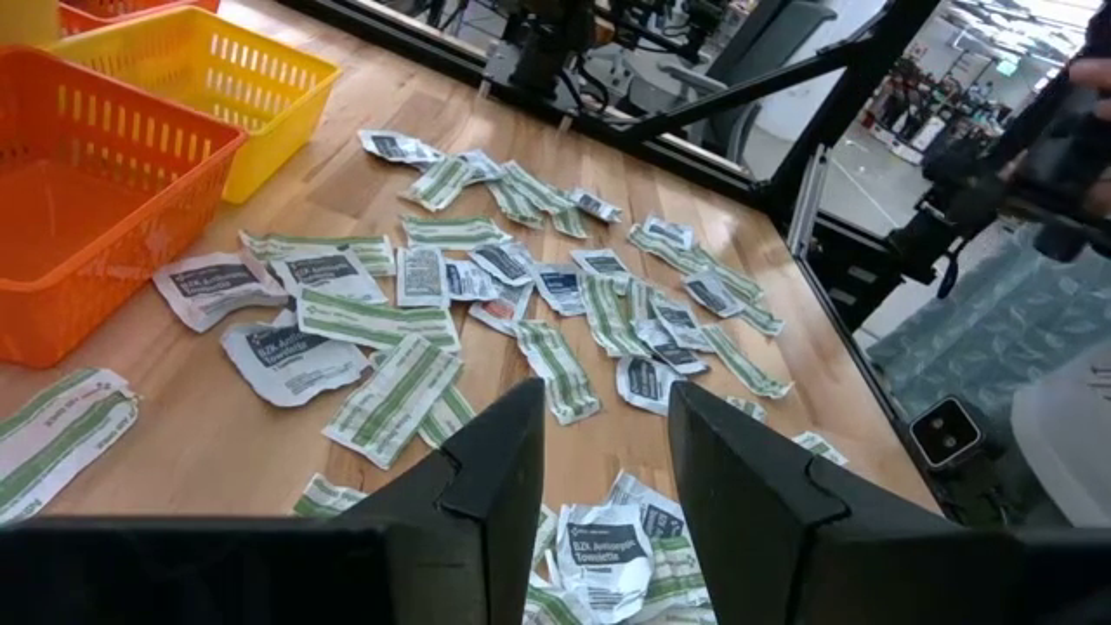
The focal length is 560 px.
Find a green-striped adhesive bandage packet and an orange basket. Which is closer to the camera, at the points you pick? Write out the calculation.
Green-striped adhesive bandage packet: pixel (375, 422), depth ≈ 26.9 cm
Orange basket: pixel (113, 157), depth ≈ 31.0 cm
Comparison: 26.9 < 31.0
Closer: green-striped adhesive bandage packet
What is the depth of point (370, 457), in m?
0.26
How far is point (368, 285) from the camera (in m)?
0.34
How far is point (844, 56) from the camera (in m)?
0.67
